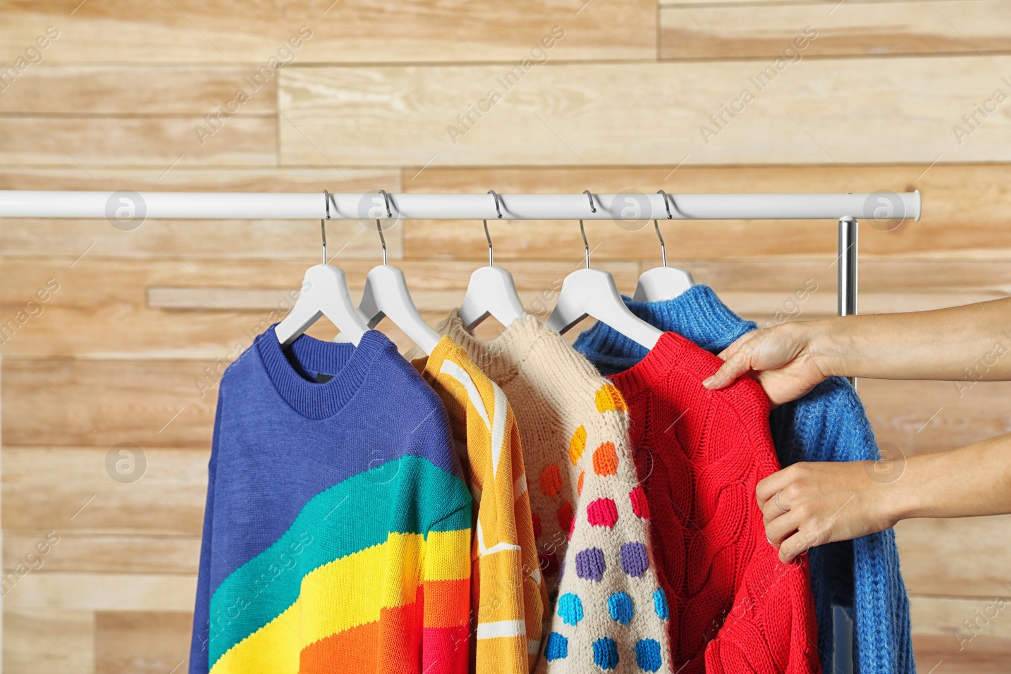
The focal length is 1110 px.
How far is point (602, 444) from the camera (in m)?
1.20
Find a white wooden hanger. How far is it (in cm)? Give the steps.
Location: (394, 297)
Endpoints: (380, 190), (424, 352)
Size in pixels = sqrt((424 - 380)^2 + (352 - 190)^2) = 168 px
Actual size: about 20.7 cm
Depth = focal length * actual size / size in pixels = 1110 * 20.7 / 168 = 136.8 cm
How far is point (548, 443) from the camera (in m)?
1.28
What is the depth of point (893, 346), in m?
1.28
